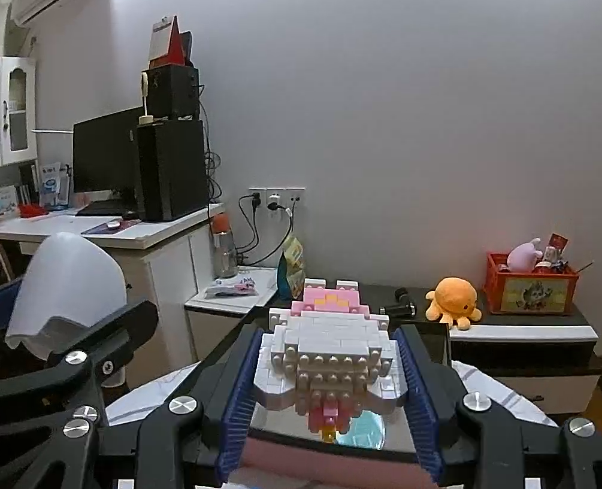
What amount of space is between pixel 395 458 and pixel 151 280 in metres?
1.03

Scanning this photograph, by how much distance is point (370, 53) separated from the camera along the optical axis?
3.968 ft

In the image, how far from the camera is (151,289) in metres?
1.12

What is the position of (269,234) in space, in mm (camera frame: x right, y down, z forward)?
(-128, -39, 1514)

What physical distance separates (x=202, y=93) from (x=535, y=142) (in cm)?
134.8

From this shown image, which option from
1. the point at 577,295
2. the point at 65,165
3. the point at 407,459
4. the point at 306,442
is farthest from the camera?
the point at 65,165

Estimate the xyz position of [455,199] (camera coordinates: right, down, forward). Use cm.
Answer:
(56.8, -16.8, 127.2)

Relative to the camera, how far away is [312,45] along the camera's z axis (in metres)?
1.26

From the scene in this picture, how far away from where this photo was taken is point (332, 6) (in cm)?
119.3

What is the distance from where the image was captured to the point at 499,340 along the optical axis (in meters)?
0.98

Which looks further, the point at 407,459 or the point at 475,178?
the point at 475,178

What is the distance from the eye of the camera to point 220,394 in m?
0.08

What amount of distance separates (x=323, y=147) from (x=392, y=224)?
39.5 centimetres

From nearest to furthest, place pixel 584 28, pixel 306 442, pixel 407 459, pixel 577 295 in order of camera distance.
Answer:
pixel 407 459, pixel 306 442, pixel 584 28, pixel 577 295

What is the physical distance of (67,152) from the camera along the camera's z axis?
1.81 metres

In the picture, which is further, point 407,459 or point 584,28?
point 584,28

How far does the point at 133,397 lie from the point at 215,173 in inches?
48.88

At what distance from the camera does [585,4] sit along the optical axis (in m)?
0.87

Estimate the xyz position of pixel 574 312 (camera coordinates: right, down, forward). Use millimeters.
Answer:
(980, 249, 1051)

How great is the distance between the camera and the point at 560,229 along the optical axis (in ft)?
3.85

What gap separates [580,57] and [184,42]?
5.048ft

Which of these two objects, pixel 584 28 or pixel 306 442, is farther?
pixel 584 28

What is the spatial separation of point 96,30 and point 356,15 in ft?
4.62
